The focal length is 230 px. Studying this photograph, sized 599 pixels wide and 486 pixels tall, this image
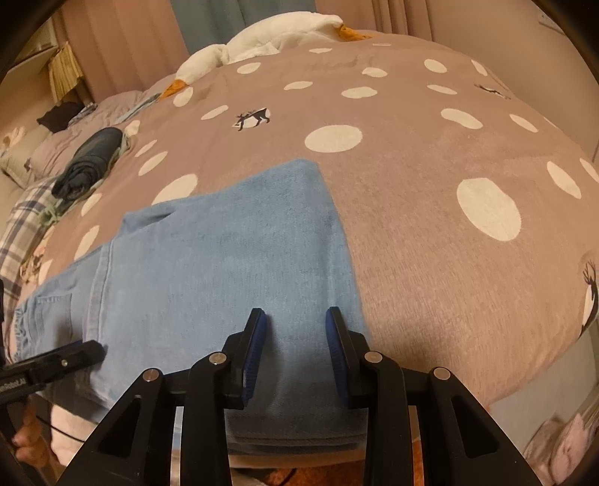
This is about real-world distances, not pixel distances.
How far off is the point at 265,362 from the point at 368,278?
7.4cm

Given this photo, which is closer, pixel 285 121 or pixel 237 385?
pixel 237 385

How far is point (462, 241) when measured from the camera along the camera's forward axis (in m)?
0.128

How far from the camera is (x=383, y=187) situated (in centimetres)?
17.0

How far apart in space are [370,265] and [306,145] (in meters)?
0.165

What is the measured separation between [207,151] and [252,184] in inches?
7.46

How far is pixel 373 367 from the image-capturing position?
2.76 inches

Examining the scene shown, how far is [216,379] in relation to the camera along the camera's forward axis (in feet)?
0.214

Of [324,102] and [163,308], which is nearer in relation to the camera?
[163,308]

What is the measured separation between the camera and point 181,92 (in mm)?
471

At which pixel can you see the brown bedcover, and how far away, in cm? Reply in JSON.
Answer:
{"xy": [431, 157], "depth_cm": 18.3}

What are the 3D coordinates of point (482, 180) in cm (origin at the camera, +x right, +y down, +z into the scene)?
(16.7, -7.0, 15.4)

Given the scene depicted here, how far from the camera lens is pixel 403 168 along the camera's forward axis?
180 millimetres

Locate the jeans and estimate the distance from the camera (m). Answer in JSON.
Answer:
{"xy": [225, 254], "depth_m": 0.147}

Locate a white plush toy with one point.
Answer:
(270, 37)

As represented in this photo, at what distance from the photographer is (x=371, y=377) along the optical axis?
0.069m

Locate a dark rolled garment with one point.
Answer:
(90, 165)

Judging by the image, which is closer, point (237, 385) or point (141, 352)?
point (237, 385)

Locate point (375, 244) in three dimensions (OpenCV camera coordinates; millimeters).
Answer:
(49, -8, 142)

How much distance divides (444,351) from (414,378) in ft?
0.148

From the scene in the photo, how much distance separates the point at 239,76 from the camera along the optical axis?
0.447 metres
